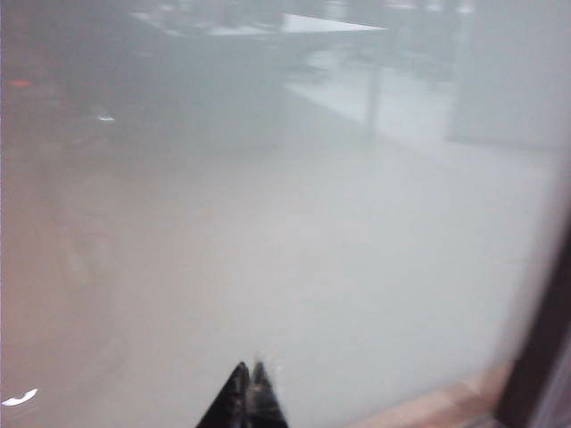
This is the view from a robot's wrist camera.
Estimate depth: the spot at pixel [262, 406].
Answer: 8.0 centimeters
